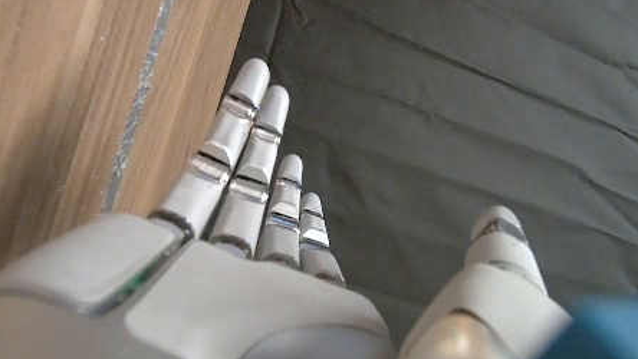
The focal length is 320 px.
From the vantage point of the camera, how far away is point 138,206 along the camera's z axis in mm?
312

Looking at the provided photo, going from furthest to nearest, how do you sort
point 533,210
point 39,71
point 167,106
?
point 533,210
point 167,106
point 39,71

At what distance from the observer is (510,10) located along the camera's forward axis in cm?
53.5

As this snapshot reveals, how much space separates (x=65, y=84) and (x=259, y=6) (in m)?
0.394

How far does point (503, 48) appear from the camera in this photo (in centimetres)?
53.8

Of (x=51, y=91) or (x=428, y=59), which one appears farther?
(x=428, y=59)

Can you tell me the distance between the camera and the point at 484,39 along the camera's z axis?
1.753 ft

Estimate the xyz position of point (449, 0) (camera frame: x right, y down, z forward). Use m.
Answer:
(0.210, -0.267, 0.527)

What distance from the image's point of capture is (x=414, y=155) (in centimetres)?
53.2

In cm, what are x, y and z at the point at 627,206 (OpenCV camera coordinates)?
(54.0, 4.4, 57.2)

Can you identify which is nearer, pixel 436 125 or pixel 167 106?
pixel 167 106

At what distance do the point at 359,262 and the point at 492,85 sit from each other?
0.348m

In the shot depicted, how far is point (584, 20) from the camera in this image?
0.545m

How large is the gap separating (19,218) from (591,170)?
741 millimetres

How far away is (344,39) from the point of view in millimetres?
516

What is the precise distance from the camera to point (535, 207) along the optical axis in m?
0.555

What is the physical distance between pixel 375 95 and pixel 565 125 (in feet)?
1.082

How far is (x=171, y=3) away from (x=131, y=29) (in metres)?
0.059

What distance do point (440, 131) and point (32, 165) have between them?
0.513 metres

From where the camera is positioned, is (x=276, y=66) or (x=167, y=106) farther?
(x=276, y=66)

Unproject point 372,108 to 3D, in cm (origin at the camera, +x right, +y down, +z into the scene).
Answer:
(8.7, -10.6, 52.3)

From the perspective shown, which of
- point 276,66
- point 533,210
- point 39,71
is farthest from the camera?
point 533,210

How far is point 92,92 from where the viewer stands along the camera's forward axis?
0.190 meters
